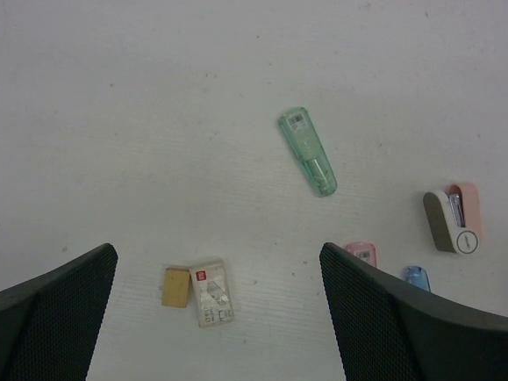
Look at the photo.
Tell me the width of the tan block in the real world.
My estimate is 0.8 in.
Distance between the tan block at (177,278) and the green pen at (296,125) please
Approximately 6.8 in.
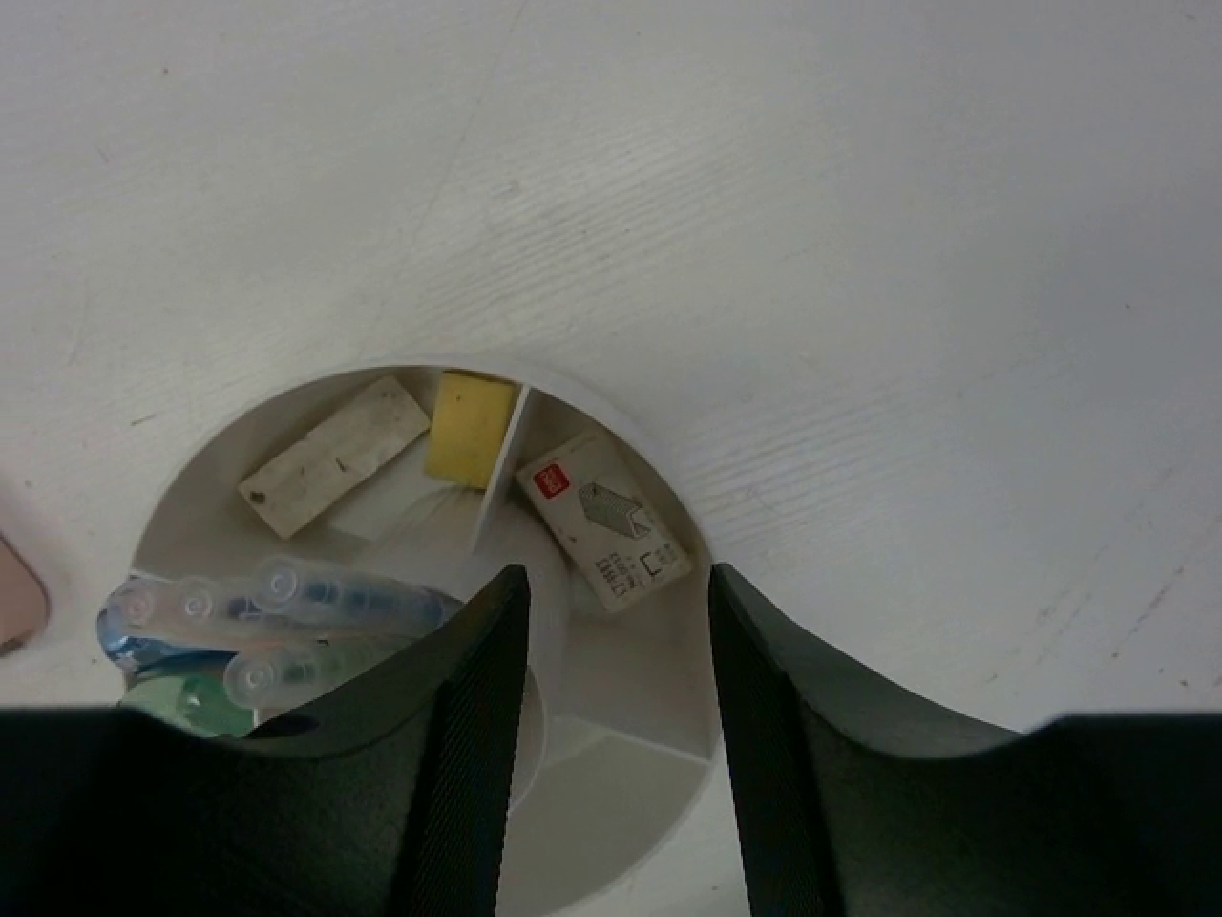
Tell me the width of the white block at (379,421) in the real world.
My estimate is 0.8 in.
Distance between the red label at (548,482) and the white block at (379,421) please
Approximately 2.1 in.
